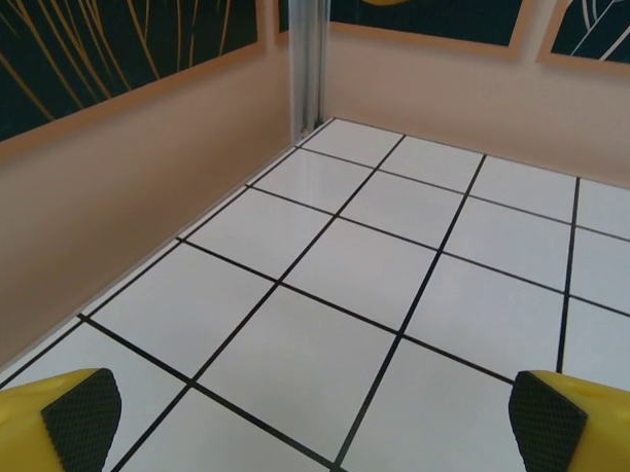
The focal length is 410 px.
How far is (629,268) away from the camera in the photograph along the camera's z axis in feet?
1.11

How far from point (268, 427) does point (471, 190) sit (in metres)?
0.32

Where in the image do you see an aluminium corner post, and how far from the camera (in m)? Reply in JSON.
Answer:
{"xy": [306, 59], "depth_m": 0.519}

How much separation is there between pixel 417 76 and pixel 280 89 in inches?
6.69

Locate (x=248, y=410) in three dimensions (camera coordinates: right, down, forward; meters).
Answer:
(-0.039, 0.103, 0.237)

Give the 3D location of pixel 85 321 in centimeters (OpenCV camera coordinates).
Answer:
(-16.3, 6.1, 28.5)

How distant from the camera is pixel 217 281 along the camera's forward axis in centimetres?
31.9

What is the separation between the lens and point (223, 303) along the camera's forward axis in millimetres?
301

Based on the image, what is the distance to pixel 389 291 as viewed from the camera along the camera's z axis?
0.31 m

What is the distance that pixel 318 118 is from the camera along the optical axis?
1.909ft

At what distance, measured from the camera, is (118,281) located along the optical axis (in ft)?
1.05

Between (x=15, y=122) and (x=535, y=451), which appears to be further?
(x=15, y=122)

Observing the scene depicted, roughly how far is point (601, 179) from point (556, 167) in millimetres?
47

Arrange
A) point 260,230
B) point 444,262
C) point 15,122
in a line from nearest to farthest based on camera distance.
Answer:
point 15,122, point 444,262, point 260,230

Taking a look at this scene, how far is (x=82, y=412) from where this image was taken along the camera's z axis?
0.08 meters

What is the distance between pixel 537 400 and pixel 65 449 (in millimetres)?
94

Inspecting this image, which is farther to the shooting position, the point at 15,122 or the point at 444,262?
the point at 444,262

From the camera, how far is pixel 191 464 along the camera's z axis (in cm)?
21.3
